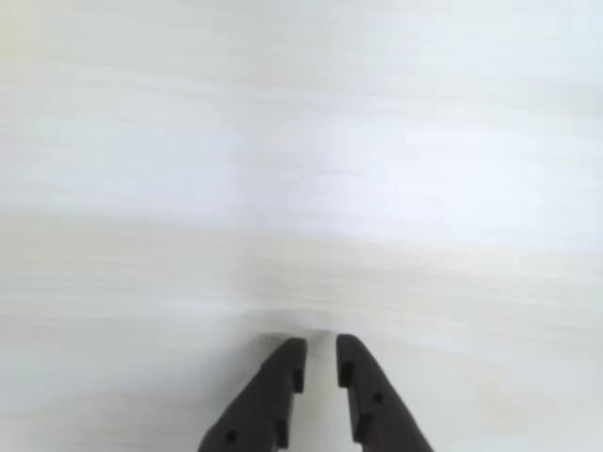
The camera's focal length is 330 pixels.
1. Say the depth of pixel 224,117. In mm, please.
That's 128 mm.
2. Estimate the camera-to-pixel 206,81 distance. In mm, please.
128 mm or so.
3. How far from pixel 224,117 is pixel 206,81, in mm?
It comes to 15 mm.
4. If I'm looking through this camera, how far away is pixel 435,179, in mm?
132 mm, roughly.
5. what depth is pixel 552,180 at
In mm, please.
That's 133 mm.
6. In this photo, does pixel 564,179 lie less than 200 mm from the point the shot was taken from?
yes
